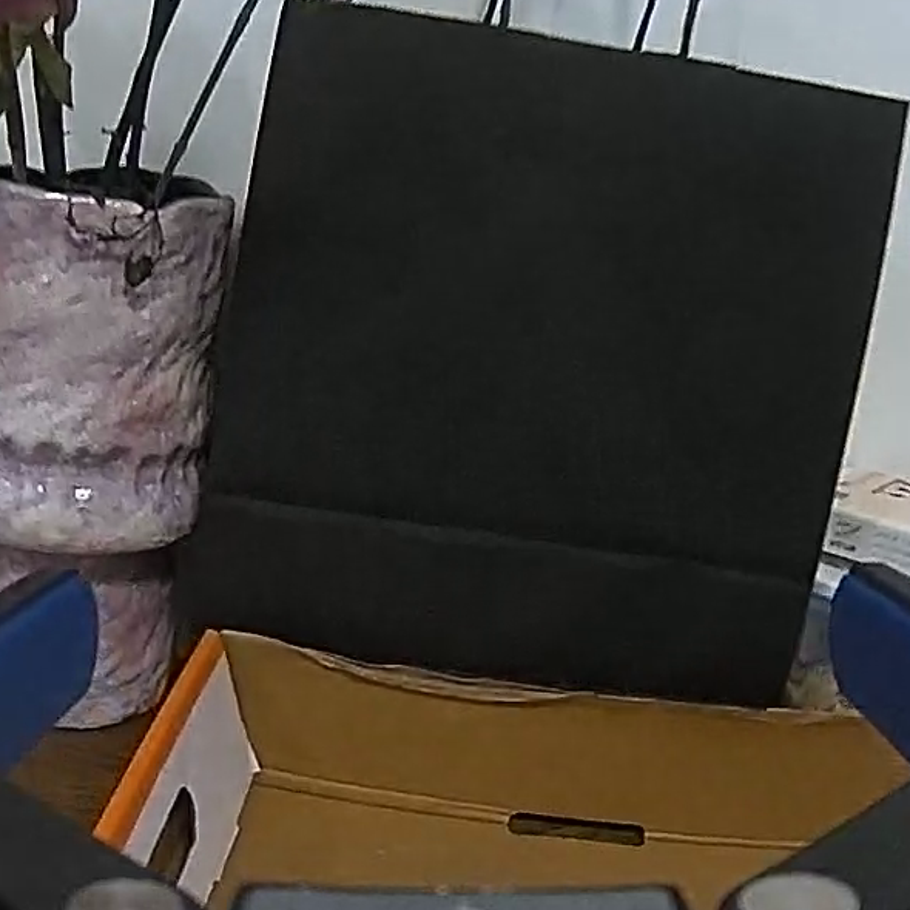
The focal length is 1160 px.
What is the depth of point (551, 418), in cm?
45.7
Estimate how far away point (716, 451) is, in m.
0.455
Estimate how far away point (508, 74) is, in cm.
44.4
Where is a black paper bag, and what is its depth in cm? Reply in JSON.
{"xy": [551, 309], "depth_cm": 45.1}
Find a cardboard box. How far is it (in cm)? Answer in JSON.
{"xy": [278, 768], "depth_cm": 46.3}
